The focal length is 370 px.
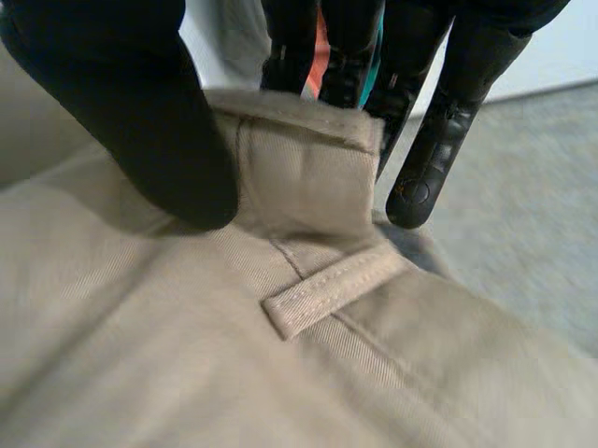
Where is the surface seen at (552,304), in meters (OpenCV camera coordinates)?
(0.384, 0.125, 0.545)

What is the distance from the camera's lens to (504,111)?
31.00 inches

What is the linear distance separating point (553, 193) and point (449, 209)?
0.17m

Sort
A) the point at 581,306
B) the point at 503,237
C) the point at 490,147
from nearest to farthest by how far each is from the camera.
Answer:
the point at 581,306, the point at 503,237, the point at 490,147

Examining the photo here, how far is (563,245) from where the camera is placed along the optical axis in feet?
1.92

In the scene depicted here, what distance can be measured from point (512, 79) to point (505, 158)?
200 mm

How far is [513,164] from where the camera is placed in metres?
0.70

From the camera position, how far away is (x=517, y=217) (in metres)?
0.64

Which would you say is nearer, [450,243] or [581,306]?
[581,306]

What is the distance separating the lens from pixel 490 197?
2.248 ft

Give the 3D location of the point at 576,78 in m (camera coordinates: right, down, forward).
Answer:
(0.570, -0.290, 0.741)

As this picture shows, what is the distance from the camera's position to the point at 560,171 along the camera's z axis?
25.94 inches

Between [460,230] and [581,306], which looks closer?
[581,306]

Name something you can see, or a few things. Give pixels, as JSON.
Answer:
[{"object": "waistband", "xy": [307, 158]}]

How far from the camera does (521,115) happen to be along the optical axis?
763 mm

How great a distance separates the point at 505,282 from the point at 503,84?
1.523 feet

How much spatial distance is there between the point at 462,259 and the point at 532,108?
384mm

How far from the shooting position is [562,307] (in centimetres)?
53.7
